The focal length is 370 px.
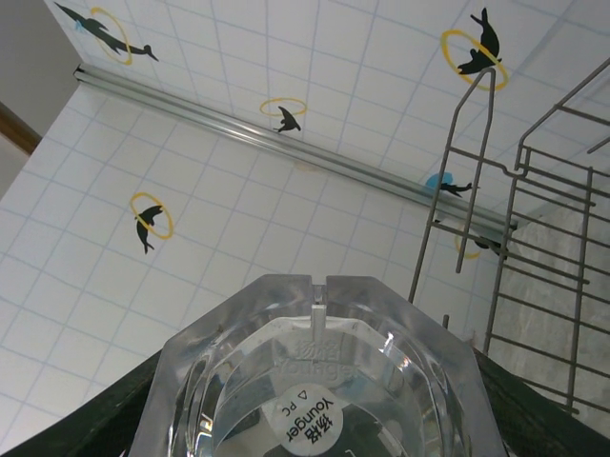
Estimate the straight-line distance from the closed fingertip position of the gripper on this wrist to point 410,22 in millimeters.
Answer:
458

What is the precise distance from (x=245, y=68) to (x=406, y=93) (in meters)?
0.268

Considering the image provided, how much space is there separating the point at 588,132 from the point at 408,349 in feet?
1.815

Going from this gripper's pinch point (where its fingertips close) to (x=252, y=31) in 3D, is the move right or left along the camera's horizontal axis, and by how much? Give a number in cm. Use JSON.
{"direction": "left", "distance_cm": 8.5}

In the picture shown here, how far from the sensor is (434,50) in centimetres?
46.1

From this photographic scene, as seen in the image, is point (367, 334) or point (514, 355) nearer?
point (367, 334)

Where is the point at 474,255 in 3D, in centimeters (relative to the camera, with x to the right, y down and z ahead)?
(33.4, 5.4, 75.0)

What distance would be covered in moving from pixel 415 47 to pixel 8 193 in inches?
30.50

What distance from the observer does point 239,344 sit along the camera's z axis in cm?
8.7

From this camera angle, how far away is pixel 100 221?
712 millimetres

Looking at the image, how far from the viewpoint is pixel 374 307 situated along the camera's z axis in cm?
8.8

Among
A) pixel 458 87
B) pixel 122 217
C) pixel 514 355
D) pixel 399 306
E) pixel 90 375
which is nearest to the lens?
pixel 399 306

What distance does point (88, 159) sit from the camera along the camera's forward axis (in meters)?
0.747

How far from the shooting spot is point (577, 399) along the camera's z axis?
38.7 centimetres

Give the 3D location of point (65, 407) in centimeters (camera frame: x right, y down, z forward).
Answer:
(-40.7, 29.8, 61.7)

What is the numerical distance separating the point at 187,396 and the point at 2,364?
2.505 feet

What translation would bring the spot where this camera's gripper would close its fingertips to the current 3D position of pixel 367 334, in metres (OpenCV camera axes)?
(0.012, -0.009, -0.004)

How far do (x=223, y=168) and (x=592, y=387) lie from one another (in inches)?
26.50

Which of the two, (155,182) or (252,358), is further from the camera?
(155,182)

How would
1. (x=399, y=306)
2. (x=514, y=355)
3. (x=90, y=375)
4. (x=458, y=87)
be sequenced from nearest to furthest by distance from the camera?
(x=399, y=306)
(x=458, y=87)
(x=514, y=355)
(x=90, y=375)

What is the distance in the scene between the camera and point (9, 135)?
6.149ft

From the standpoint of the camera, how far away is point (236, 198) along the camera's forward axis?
0.747 metres

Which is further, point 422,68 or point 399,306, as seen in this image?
point 422,68

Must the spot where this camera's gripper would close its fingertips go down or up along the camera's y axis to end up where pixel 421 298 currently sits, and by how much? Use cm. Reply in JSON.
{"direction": "down", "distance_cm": 9.9}

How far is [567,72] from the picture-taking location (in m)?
0.423

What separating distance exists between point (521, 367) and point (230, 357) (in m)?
0.575

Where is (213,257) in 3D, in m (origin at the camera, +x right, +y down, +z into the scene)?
(-0.182, 0.054, 0.709)
